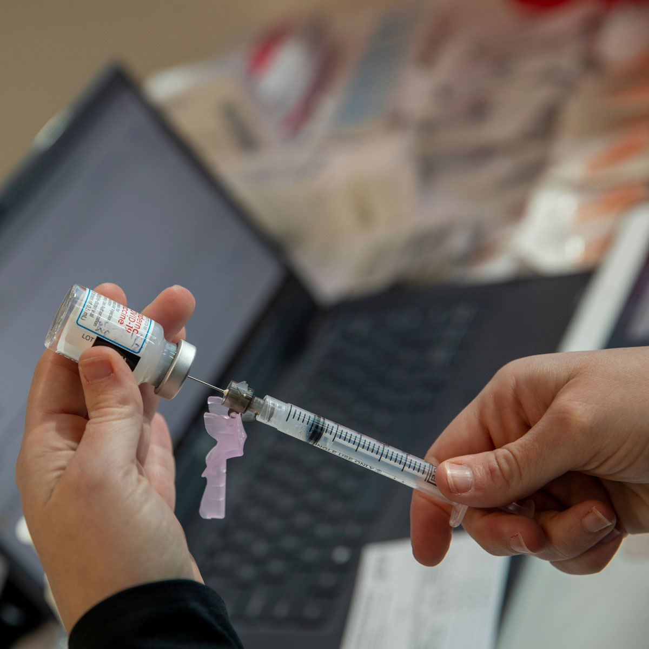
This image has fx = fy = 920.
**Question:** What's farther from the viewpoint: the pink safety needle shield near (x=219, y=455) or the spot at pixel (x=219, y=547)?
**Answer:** The spot at pixel (x=219, y=547).

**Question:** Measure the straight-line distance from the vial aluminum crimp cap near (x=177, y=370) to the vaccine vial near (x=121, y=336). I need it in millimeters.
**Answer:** About 24mm.

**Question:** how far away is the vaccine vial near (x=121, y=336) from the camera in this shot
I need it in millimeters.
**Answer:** About 303mm.

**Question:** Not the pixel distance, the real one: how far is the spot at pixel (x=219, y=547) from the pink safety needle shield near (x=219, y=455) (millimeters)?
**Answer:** About 121mm.

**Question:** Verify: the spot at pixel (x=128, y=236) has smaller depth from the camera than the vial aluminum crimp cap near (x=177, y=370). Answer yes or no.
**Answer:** No.

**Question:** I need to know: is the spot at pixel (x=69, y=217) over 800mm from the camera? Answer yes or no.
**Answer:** No.

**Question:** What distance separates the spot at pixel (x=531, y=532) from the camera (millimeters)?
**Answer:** About 321mm.

